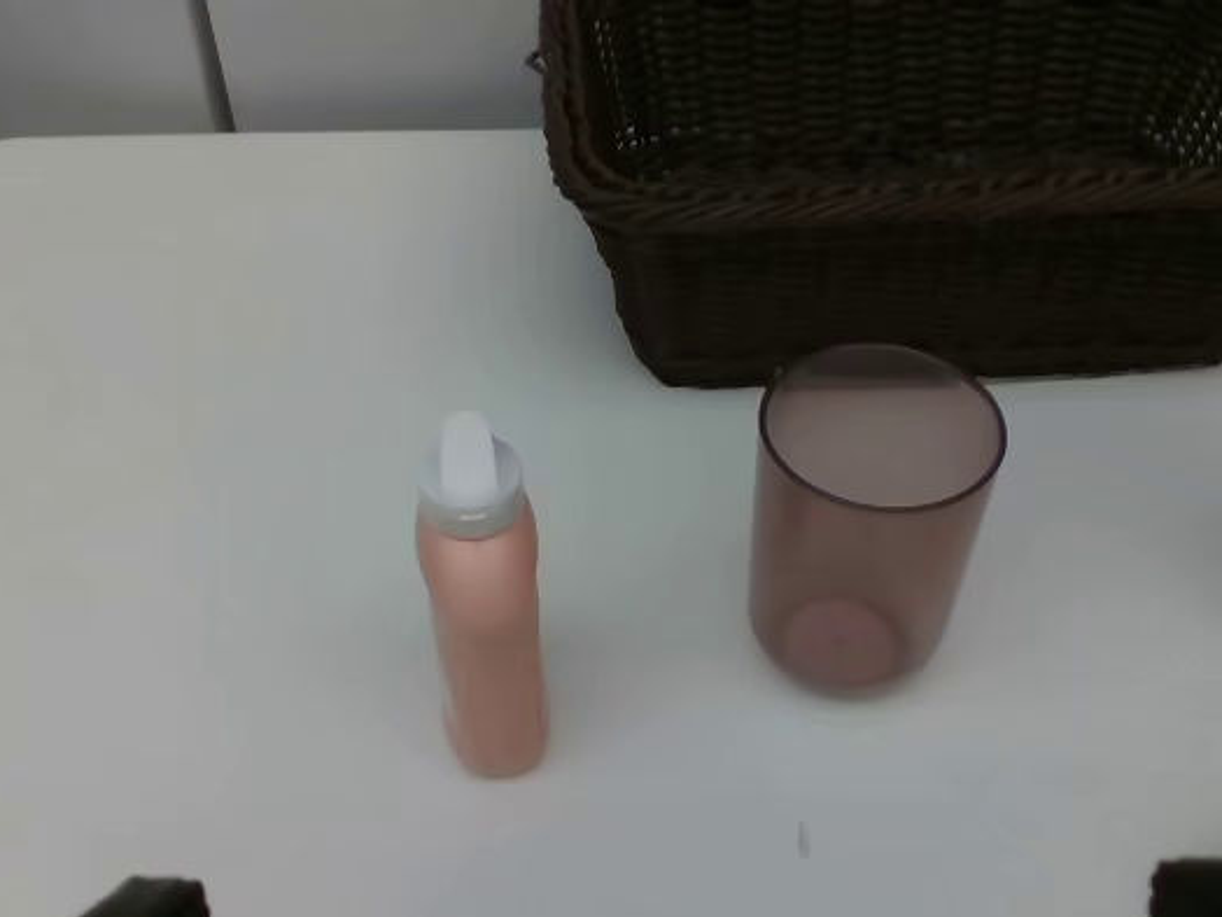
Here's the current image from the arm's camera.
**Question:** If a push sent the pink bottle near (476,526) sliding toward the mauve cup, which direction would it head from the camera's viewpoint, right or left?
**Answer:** right

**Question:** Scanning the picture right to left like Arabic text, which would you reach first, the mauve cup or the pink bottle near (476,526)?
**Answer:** the mauve cup

